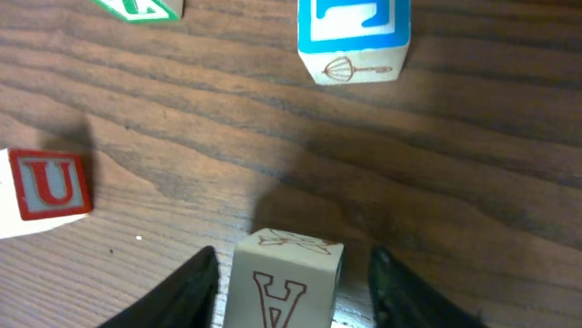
shallower of the surface at [296, 155] and the surface at [47, 82]: the surface at [296, 155]
the surface at [234, 122] depth estimate: 120 mm
the surface at [473, 83] depth value: 98 mm
the surface at [488, 248] depth from viewpoint: 96 mm
distance camera to the surface at [46, 179]: 121 mm
the surface at [219, 172] distance from viewpoint: 121 mm
the surface at [473, 83]–the surface at [234, 122] distance: 87 mm
